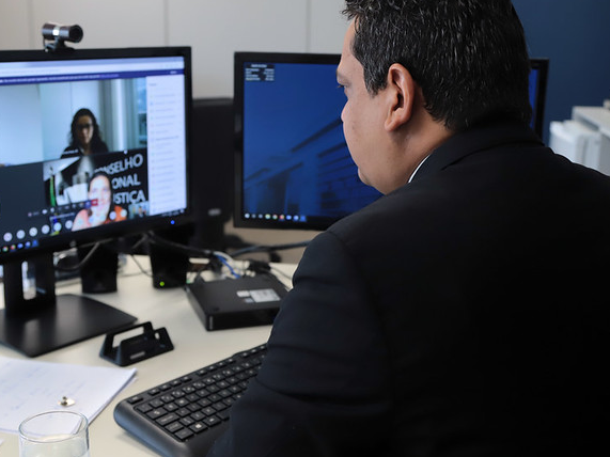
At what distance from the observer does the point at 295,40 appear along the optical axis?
4855 millimetres

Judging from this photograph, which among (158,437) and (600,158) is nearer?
(158,437)

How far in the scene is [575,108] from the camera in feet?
13.8

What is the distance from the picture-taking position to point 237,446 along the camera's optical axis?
78 cm

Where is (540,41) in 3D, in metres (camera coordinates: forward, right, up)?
(4.49, 1.46, 1.16)

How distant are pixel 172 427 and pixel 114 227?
59cm

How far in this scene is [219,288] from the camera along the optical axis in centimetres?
164

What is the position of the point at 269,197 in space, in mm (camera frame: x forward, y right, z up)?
(1656, -81, 73)

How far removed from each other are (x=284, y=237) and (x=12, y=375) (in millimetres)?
3248

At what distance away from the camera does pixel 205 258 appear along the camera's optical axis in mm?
1915

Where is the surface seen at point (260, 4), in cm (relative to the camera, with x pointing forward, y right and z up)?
(480, -30, 150)

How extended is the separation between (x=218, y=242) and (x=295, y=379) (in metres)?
2.25

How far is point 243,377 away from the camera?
48.5 inches

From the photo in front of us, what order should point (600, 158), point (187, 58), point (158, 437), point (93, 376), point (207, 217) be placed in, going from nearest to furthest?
point (158, 437) < point (93, 376) < point (187, 58) < point (207, 217) < point (600, 158)

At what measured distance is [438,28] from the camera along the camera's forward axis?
0.83 metres

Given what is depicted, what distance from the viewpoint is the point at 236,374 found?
1.24 m

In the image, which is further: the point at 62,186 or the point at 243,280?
the point at 243,280

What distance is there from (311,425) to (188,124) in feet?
3.37

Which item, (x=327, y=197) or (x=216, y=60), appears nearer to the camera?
(x=327, y=197)

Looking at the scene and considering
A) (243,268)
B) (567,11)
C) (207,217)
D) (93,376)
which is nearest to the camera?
(93,376)

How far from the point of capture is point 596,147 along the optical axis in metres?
3.57

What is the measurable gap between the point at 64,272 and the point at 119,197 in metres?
0.34

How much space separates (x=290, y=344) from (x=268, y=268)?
112 cm
